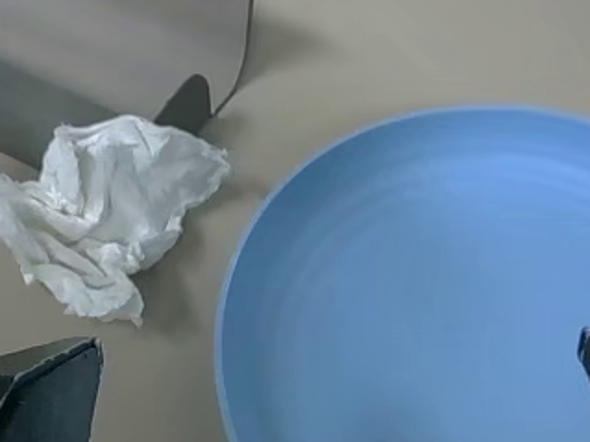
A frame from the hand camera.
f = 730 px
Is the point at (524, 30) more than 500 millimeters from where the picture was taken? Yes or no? No
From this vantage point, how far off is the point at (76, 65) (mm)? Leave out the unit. 271
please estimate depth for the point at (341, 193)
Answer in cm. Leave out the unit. 22.9
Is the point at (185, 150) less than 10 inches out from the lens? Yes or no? Yes
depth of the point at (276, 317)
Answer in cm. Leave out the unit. 20.1
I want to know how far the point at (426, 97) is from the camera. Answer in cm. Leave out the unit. 27.9
